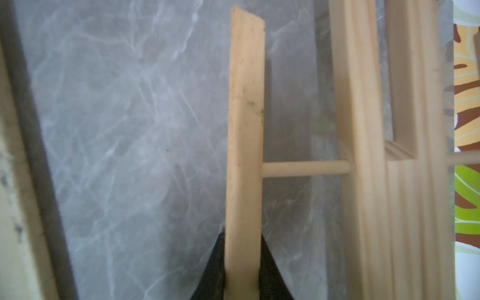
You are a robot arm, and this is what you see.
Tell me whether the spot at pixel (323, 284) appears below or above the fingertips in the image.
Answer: Below
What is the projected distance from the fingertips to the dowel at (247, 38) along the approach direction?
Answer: Around 1.0in
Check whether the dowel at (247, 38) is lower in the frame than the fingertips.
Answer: No
